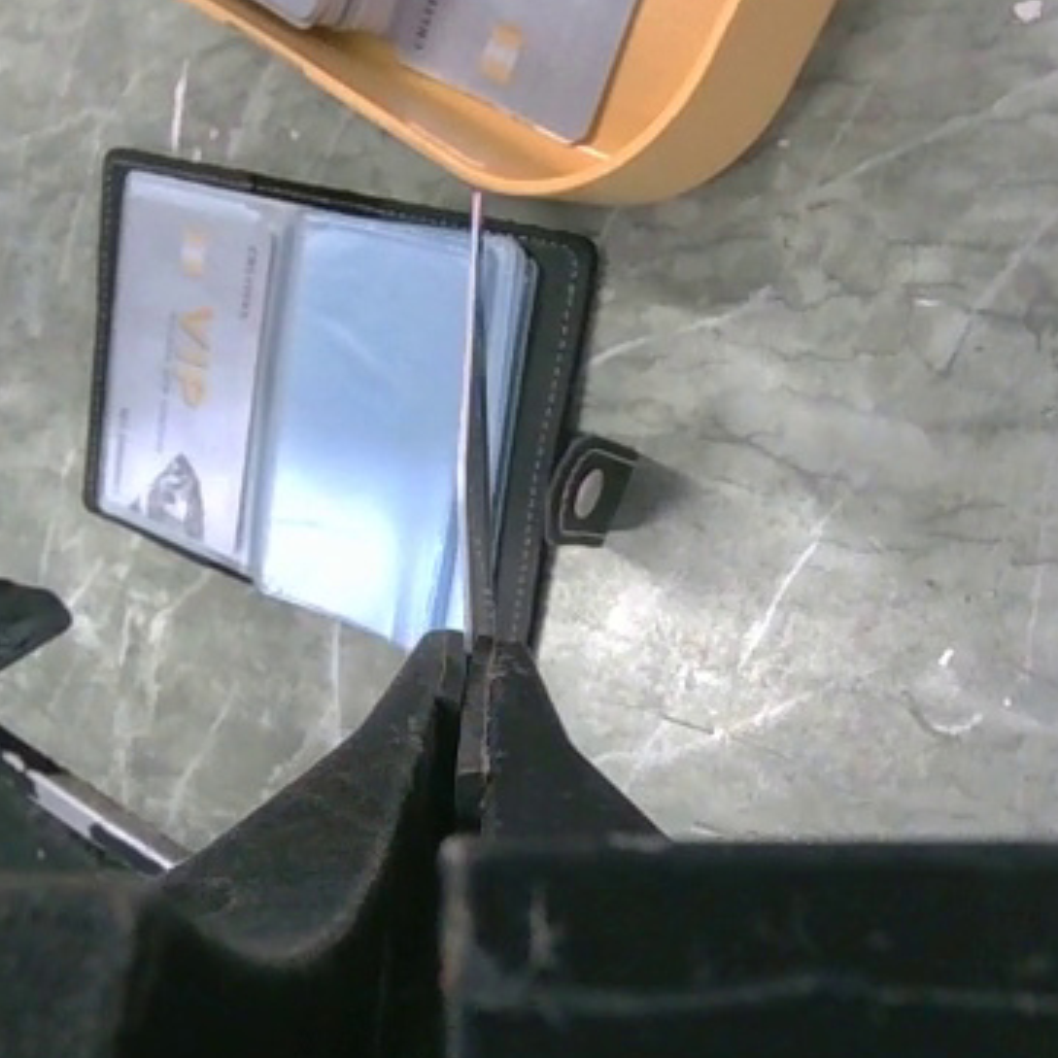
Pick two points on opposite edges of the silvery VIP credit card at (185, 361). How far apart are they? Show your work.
Physical size ≈ 9.4 cm
Edges: (166, 539), (204, 188)
Size in pixels = √((204 − 166)² + (539 − 188)²) = 353 px
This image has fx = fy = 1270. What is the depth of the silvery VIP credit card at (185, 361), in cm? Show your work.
Depth = focal length × physical size ÷ size in pixels = 1270 × 9.4 ÷ 353 = 33.8 cm
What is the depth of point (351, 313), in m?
0.295
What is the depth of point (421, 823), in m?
0.089
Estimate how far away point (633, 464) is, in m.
0.270
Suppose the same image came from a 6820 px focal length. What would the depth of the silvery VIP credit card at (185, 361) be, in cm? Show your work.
Depth = focal length × physical size ÷ size in pixels = 6820 × 9.4 ÷ 353 = 181.6 cm
